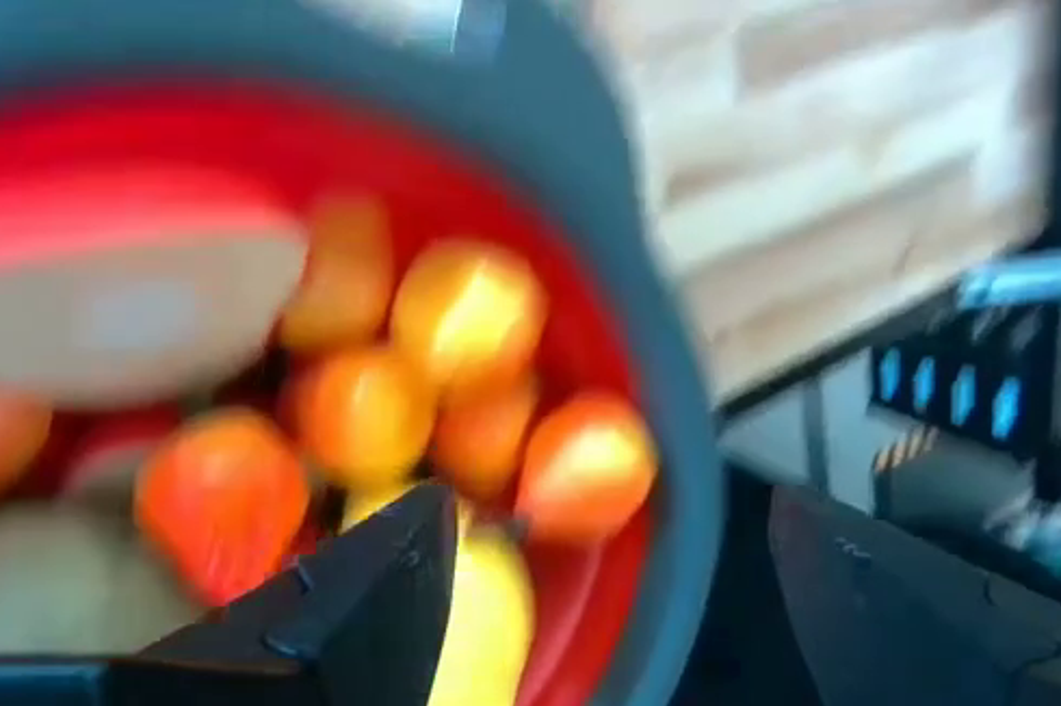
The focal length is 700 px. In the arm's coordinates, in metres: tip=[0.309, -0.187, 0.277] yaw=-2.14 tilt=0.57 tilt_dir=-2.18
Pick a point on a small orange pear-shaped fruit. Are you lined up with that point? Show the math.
Small orange pear-shaped fruit: pixel (470, 295)
Going straight down, the gripper lands at: (452, 404)
Gap right in the image: about 0.003 m
Gap up in the image: about 0.025 m
Image right, in the arm's axes = (cos(yaw), sin(yaw)) = (cos(-2.14), sin(-2.14)) = (-0.539, -0.842)
Image up, in the arm's axes = (-sin(yaw), cos(yaw)) = (0.842, -0.539)
Move = gap right * image right + gap up * image up = 0.003 * (-0.539, -0.842) + 0.025 * (0.842, -0.539) = (0.019, -0.016) m
Target = tip + move = (0.309, -0.187) + (0.019, -0.016) = (0.328, -0.203) m
Length of the move = sqrt(0.019^2 + (-0.016)^2) = 0.025 m
Lined up (within 0.02 m)? 0.025 >= 0.02, so no
